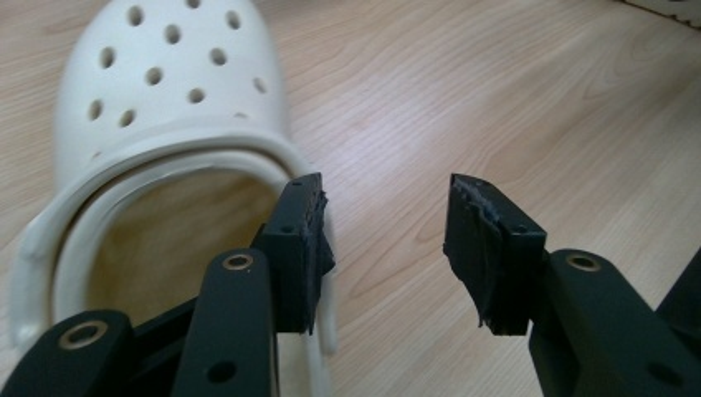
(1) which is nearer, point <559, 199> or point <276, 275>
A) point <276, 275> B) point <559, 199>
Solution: A)
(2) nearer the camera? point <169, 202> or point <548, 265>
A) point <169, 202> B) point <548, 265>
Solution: B)
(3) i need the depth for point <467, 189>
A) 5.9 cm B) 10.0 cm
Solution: B)
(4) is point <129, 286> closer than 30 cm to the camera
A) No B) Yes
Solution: B)
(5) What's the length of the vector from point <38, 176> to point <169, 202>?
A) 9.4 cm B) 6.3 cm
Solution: B)
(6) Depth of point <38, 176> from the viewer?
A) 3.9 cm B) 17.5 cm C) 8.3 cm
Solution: B)
